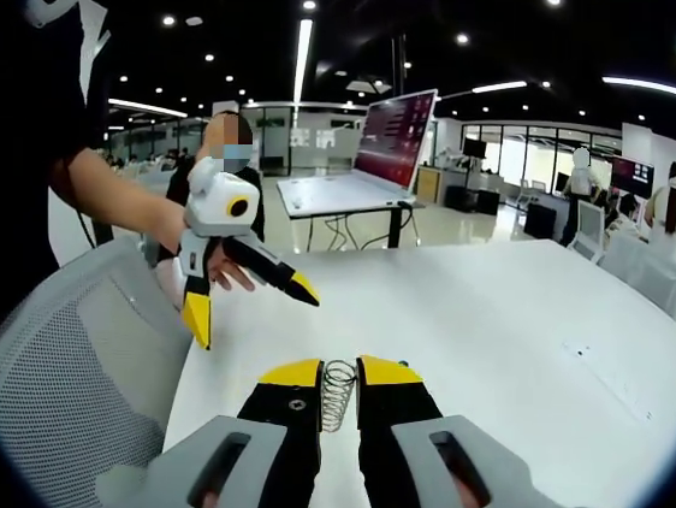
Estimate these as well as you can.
The spot at pixel column 389, row 236 and the spot at pixel column 344, row 80: which one is nearer to the camera? Format: JSON
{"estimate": "spot at pixel column 389, row 236"}
How far is it from the spot at pixel column 464, row 119 over to the spot at pixel column 389, row 236? (Unit: millimetres) Format: JSON
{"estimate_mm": 6088}
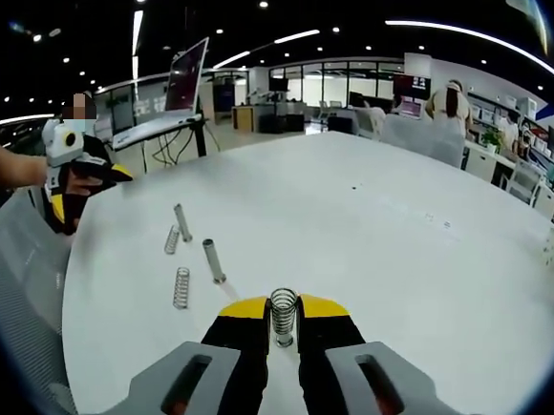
The spring near column 284, row 317 and the spot at pixel column 345, row 203: which one is nearer to the camera? Format: JSON
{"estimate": "spring near column 284, row 317"}
How far is it from the spring near column 284, row 317 over to the spot at pixel column 202, row 217? (Unit: millimetres) Format: JSON
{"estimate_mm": 262}
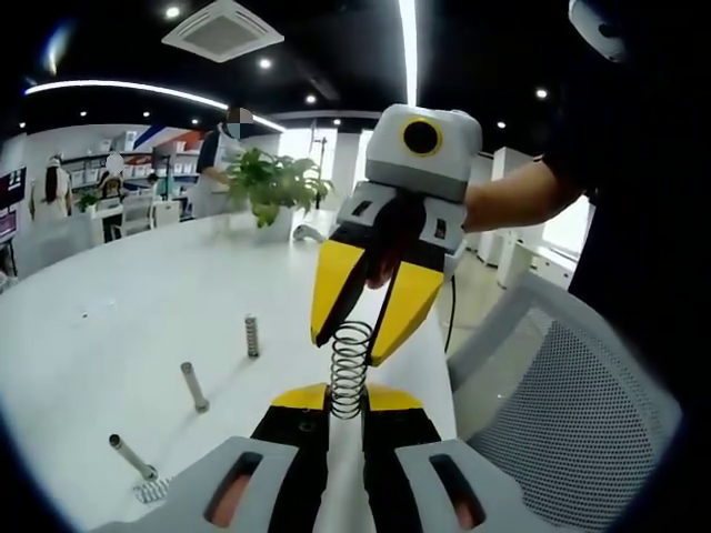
The spot at pixel column 530, row 348 and the spot at pixel column 351, row 128: which one is nearer to the camera? Format: JSON
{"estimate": "spot at pixel column 530, row 348"}
How far is it from the spot at pixel column 432, row 436 over to the spot at pixel column 351, row 128? (Unit: millimetres) Format: JSON
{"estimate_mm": 5801}
